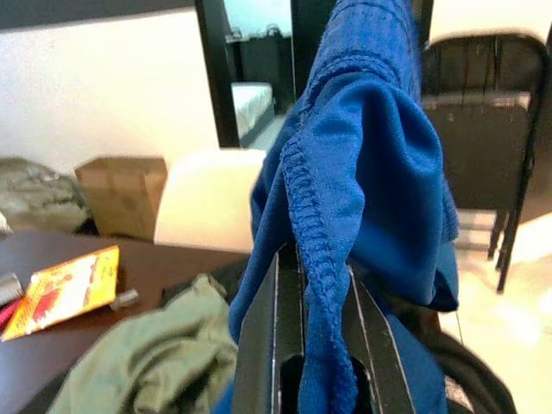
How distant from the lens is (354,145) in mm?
88

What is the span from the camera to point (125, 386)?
273 millimetres

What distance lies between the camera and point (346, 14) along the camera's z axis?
0.464ft

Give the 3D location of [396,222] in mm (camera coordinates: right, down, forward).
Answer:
(37, 5, 109)

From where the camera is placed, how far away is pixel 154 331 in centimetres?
31.4

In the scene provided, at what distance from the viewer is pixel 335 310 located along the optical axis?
0.214 ft

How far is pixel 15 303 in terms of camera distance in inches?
19.16

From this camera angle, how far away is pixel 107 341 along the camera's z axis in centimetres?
34.2

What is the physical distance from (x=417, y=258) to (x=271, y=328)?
6.3 cm

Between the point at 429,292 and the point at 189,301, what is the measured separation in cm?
26.9

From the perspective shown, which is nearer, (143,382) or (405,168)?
(405,168)

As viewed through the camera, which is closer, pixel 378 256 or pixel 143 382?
pixel 378 256

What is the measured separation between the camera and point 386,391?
0.061 m

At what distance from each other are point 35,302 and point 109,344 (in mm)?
230

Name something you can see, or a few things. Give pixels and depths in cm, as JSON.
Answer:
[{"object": "blue hem", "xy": [312, 250], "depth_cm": 7.1}]

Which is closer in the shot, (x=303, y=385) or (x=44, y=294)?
(x=303, y=385)

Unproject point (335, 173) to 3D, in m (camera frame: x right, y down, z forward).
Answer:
(0.013, -0.008, 0.082)

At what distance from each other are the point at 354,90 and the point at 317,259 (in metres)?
0.050
